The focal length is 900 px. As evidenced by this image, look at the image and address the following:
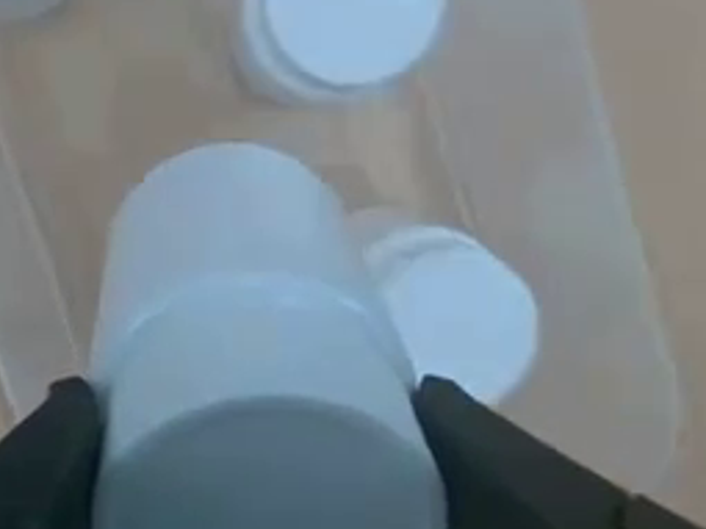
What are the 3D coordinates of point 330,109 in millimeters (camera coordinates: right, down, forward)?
(-7, -42, 251)

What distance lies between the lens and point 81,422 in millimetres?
86

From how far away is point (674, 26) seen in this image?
0.861 feet

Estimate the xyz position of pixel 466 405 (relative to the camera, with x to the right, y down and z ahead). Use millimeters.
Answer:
(11, 15, 99)

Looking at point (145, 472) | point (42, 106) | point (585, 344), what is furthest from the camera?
point (585, 344)

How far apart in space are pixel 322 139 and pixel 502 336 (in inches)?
3.51

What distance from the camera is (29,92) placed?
9.30 inches

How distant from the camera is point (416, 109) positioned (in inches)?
10.02

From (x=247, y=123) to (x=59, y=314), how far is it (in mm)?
76

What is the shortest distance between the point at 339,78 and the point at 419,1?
2.1 cm

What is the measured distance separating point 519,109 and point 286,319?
7.20 inches

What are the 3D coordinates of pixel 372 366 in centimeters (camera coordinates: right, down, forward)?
(0.1, 1.0, 8.8)

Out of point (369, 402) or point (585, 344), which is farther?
point (585, 344)

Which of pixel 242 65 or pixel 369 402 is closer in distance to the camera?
pixel 369 402

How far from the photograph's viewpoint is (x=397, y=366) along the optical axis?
9.6 centimetres

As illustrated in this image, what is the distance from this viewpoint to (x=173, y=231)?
10.9 cm

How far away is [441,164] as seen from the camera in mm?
258

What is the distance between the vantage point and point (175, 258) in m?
0.101

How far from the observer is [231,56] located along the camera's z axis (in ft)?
0.801

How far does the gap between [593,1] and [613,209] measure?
5.6 centimetres

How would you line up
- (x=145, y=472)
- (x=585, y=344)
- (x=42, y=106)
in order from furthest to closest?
(x=585, y=344), (x=42, y=106), (x=145, y=472)

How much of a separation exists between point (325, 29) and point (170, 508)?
0.395 feet
